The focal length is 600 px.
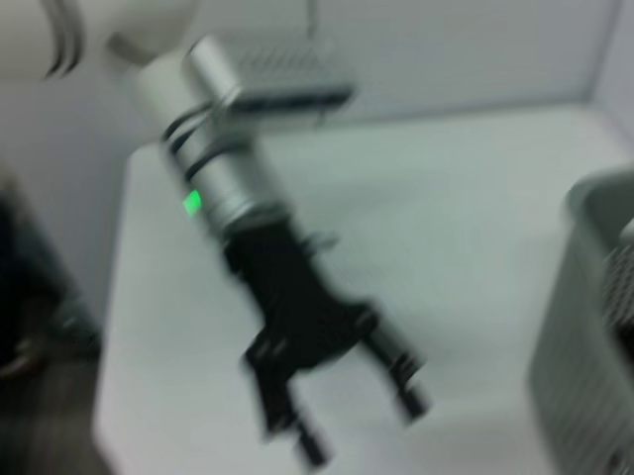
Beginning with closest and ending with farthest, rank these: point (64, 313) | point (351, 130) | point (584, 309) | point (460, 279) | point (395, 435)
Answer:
point (584, 309)
point (395, 435)
point (460, 279)
point (351, 130)
point (64, 313)

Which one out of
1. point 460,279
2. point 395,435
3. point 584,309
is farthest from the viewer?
point 460,279

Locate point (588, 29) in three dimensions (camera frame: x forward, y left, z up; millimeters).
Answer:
(710, -312, 249)

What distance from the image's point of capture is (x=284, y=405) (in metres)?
0.337

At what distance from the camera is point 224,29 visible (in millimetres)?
648

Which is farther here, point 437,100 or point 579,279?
point 437,100

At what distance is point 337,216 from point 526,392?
257 mm

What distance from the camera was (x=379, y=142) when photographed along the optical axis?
0.721 m

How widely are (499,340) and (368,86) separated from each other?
1.177 ft

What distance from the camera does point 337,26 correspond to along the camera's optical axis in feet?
2.173

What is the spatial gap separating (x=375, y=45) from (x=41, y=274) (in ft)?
3.812

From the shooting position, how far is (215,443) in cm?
45.9

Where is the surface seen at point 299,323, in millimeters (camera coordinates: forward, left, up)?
(356, 14, -49)

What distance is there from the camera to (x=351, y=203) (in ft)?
2.115

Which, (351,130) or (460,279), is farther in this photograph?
(351,130)

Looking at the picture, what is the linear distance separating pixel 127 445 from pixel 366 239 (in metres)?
0.287

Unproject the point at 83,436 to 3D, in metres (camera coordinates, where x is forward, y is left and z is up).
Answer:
(1.297, 0.512, -0.420)

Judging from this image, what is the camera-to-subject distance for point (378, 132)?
28.97 inches

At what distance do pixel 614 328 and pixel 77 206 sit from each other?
653mm

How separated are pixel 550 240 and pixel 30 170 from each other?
613 millimetres

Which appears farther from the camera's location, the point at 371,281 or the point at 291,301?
the point at 371,281

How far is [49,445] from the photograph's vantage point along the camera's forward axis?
50.75 inches

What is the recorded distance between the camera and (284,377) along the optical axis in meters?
0.341
